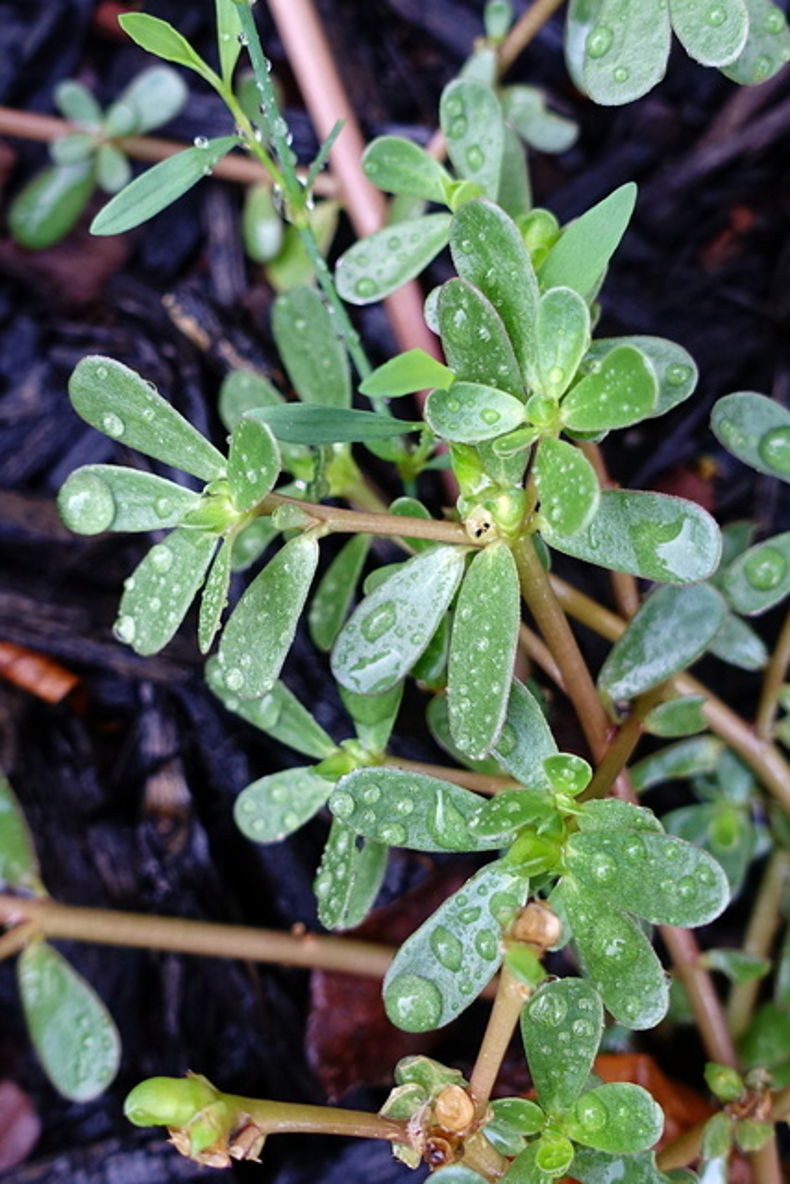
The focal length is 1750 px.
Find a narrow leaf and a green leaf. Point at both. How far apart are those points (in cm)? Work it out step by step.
Narrow leaf: pixel (139, 417), depth ≈ 17.9 cm
Green leaf: pixel (483, 650), depth ≈ 17.0 cm
Difference across the image ≈ 4.2 cm
Depth difference = 17.9 - 17.0 = 0.9 cm
Distance = √(difference across the image² + depth difference²) = √(4.2² + 0.9²) = 4.3 cm
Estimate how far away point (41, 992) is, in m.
0.226
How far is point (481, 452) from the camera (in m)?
0.176
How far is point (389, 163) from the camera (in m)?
0.205
